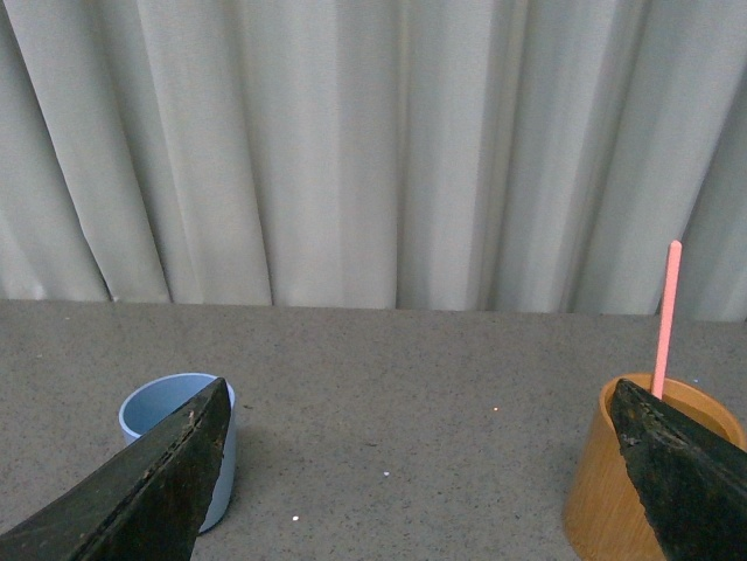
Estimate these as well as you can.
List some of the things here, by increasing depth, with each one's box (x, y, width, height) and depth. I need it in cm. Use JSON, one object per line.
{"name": "pink straw", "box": [650, 241, 32, 159], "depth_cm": 31.5}
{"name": "blue cup", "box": [119, 373, 117, 160], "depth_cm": 35.3}
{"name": "gray curtain", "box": [0, 0, 747, 320], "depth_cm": 54.3}

